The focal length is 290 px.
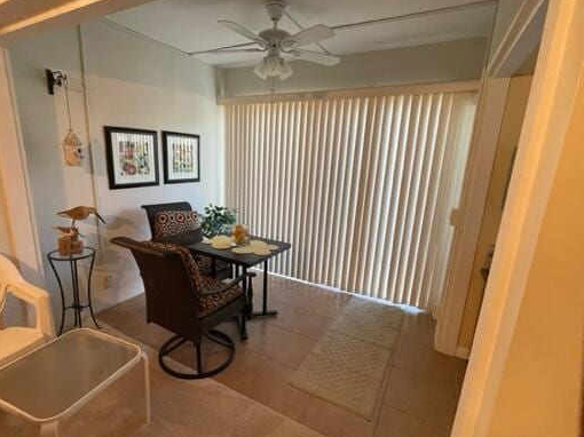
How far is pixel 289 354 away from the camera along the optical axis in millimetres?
2280

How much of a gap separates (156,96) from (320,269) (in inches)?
106

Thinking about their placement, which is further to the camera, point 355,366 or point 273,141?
point 273,141

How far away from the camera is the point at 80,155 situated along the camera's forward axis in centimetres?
234

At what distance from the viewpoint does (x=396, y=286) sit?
3213 mm

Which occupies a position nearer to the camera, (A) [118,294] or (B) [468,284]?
(B) [468,284]

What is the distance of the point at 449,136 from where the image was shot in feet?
9.26

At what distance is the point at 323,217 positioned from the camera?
11.4 feet

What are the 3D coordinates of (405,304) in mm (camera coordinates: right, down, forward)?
(1219, 947, 3208)

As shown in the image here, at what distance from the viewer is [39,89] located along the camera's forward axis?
208 cm

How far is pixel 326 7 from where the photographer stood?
86.1 inches

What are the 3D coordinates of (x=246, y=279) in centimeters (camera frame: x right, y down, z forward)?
(-41, 54, 249)

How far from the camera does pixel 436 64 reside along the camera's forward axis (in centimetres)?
281

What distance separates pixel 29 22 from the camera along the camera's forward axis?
4.31 ft

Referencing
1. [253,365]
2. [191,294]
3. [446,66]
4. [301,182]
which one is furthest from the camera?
[301,182]

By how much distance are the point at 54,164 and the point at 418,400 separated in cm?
322

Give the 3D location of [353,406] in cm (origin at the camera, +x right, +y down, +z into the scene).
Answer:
(38, 120, 183)

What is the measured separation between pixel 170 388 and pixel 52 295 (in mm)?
1388

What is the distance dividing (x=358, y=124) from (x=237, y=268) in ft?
6.50

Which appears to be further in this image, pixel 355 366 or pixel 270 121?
pixel 270 121

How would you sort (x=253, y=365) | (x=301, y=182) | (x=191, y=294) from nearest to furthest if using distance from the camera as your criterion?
1. (x=191, y=294)
2. (x=253, y=365)
3. (x=301, y=182)

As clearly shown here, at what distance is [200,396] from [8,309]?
1414 mm

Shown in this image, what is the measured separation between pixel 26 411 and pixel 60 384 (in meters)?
0.19
